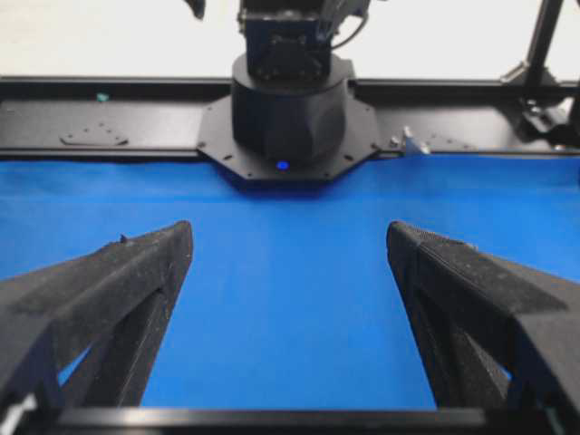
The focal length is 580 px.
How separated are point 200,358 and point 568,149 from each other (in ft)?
1.542

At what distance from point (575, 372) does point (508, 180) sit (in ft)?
1.810

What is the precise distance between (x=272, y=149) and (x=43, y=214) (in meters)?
0.238

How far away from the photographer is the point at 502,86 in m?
0.751

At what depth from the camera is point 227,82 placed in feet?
2.489

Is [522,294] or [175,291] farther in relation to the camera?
[175,291]

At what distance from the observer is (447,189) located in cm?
59.8

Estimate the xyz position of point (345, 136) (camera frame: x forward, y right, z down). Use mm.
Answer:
(635, 72, -85)

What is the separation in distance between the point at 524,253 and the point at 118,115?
0.496m

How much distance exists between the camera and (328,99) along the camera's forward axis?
0.583 metres

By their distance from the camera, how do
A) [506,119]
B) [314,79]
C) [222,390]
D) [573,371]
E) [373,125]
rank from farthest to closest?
[506,119]
[373,125]
[314,79]
[222,390]
[573,371]

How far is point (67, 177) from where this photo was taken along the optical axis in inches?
24.02

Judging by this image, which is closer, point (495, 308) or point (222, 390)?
point (495, 308)

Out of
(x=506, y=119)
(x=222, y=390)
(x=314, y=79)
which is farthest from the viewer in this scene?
(x=506, y=119)

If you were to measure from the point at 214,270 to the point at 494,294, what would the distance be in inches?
16.74

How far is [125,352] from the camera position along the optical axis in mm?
132

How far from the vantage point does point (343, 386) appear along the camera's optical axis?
0.423 metres

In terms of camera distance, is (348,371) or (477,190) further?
(477,190)

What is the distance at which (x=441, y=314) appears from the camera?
136 millimetres

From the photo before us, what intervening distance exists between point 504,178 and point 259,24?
29.6 cm

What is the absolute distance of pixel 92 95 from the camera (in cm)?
76.2

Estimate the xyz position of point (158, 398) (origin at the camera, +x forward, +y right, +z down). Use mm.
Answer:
(416, -88, 133)

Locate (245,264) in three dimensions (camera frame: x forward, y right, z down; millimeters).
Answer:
(519, -31, 45)
